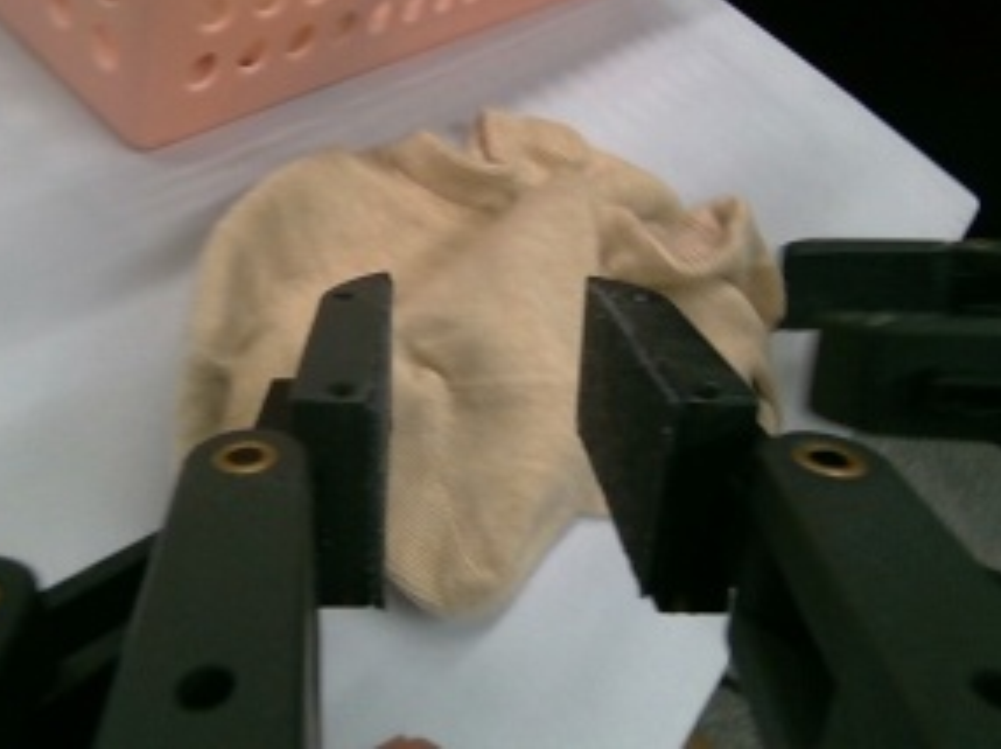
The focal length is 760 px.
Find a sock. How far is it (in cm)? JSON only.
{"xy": [477, 278], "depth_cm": 16.1}
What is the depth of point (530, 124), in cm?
21.8
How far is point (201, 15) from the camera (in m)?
0.151
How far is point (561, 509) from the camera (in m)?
0.150
